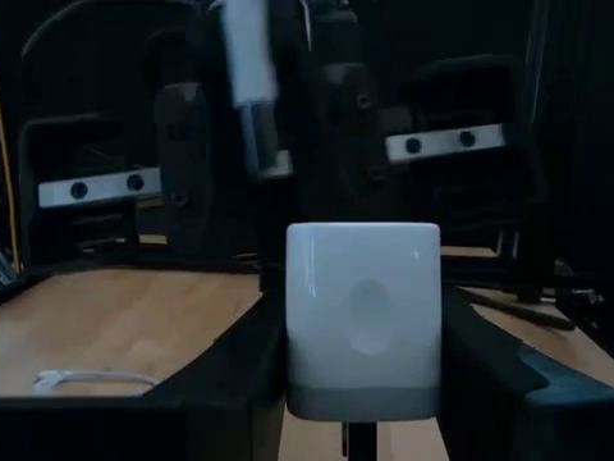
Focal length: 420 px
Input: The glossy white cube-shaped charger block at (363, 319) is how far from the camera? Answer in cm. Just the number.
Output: 8.3
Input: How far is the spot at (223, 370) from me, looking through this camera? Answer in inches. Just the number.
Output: 2.5
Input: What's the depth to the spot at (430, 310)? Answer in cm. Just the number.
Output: 8.3
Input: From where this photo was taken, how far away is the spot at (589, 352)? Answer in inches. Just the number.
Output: 16.8
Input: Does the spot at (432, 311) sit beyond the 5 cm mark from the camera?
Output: yes
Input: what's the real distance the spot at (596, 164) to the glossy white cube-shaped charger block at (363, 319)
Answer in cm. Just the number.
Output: 61.6
